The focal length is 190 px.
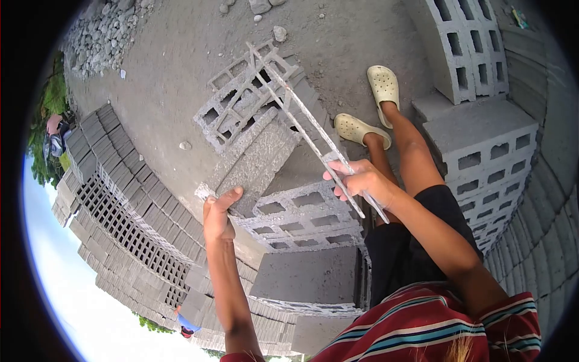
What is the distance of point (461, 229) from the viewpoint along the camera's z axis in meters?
0.275

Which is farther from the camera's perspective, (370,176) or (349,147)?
(349,147)

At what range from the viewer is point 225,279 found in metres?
0.264

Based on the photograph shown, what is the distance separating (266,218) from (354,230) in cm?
26.7

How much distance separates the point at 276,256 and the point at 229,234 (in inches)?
18.39

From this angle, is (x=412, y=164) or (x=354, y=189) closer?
(x=354, y=189)

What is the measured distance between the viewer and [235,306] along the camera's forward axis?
26.6cm

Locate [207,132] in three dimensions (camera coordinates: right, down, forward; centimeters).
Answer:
(-39.1, -20.1, 61.5)

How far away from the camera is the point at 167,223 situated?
1517 millimetres

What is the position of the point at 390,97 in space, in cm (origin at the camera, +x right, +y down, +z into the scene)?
(30.5, -33.1, 59.6)

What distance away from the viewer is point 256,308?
2.528 metres

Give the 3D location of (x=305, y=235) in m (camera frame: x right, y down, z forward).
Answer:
(-0.013, 0.160, 0.575)

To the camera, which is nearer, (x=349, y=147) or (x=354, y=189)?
(x=354, y=189)

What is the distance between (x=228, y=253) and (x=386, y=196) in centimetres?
26.7

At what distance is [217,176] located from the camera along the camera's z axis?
27.0cm

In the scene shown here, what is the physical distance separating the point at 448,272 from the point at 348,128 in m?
0.662

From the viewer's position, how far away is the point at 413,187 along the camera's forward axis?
1.135 ft

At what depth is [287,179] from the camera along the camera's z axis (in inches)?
18.64

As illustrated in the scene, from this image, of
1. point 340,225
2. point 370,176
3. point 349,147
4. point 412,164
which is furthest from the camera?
point 349,147

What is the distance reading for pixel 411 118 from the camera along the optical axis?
702 millimetres

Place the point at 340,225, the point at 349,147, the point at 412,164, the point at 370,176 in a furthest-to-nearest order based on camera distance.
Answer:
the point at 349,147, the point at 340,225, the point at 412,164, the point at 370,176

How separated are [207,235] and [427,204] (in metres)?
0.416

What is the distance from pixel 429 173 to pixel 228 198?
0.392 m
